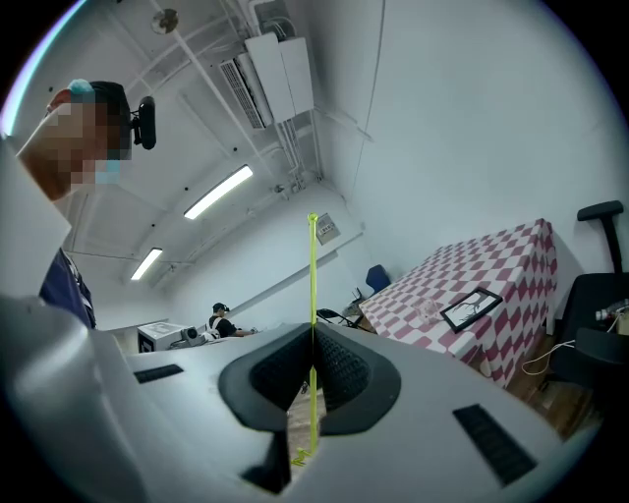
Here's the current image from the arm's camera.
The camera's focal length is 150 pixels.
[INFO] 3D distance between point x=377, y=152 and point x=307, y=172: 1.9 metres
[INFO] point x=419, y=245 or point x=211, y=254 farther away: Point x=211, y=254
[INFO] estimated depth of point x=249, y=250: 3.3 metres
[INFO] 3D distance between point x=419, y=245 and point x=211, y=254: 4.3 metres
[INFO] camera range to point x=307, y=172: 2.9 metres
